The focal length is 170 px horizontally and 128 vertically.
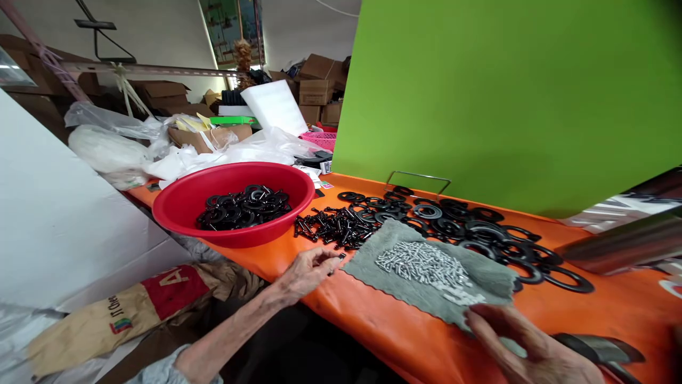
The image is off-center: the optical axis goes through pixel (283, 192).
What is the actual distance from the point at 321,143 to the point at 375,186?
0.413 m

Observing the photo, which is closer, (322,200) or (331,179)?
(322,200)

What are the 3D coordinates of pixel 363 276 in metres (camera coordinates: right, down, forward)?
(0.147, 0.206, 0.307)

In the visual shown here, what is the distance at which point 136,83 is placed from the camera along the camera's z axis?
1728 mm

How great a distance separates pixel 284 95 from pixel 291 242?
2.860 ft

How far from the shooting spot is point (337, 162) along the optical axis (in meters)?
0.627

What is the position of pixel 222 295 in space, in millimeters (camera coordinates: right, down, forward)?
(-234, 519, 630)

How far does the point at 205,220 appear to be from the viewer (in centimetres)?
42.1

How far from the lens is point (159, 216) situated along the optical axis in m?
0.305

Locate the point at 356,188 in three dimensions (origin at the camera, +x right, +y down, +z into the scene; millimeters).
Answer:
(250, -15, 572)

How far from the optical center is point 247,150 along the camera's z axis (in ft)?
2.238

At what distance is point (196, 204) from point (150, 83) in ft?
8.108

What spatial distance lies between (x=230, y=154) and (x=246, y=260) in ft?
1.738

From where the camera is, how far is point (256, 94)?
2.280ft

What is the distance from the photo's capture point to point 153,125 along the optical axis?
71.0 cm

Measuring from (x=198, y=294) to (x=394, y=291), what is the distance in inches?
24.02

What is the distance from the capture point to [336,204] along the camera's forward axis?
1.618ft

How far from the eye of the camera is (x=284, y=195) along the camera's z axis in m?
0.501

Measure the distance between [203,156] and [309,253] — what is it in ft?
2.143

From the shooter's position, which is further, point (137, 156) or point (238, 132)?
point (238, 132)

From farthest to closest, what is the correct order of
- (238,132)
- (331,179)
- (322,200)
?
(238,132) → (331,179) → (322,200)

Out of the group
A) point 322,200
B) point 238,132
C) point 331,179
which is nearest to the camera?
point 322,200

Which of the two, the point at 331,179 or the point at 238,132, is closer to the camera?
the point at 331,179
